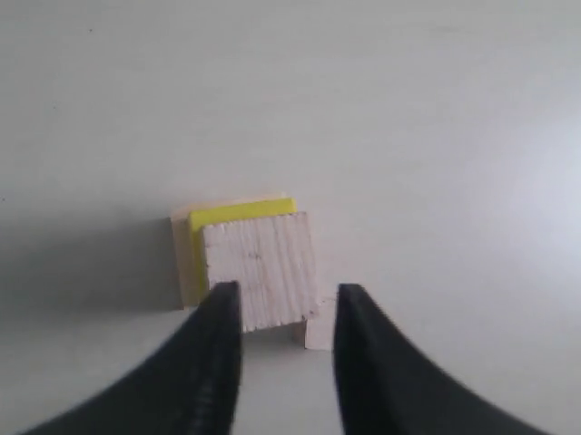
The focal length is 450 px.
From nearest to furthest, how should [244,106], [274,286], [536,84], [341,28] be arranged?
1. [274,286]
2. [244,106]
3. [341,28]
4. [536,84]

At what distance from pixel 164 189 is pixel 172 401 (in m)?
0.32

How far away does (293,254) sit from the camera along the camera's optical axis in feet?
0.66

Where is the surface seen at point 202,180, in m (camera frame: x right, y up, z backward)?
(-0.073, 0.014, -0.381)

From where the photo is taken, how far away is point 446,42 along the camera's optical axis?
0.46 m

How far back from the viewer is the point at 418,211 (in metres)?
0.43

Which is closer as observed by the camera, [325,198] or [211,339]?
[211,339]

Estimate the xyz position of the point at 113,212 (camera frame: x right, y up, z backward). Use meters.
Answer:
(-0.141, -0.012, -0.361)

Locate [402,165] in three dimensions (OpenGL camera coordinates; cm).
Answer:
(11.0, 3.1, -43.1)

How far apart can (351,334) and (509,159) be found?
1.408ft

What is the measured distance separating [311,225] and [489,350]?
0.21 m

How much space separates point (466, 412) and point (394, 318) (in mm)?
366

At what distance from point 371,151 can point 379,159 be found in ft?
0.04

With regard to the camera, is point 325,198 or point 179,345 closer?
point 179,345

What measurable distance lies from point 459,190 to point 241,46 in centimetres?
25.1

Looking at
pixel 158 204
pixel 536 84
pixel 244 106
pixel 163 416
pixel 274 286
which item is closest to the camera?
pixel 163 416

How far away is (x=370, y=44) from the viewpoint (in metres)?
0.43

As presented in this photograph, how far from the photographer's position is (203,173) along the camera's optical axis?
1.253 feet

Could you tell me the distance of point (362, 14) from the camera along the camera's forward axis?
17.06 inches

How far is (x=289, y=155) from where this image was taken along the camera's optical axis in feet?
1.32

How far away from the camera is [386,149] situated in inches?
16.85

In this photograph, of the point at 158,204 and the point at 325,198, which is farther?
the point at 325,198

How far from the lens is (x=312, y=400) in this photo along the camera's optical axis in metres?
0.39
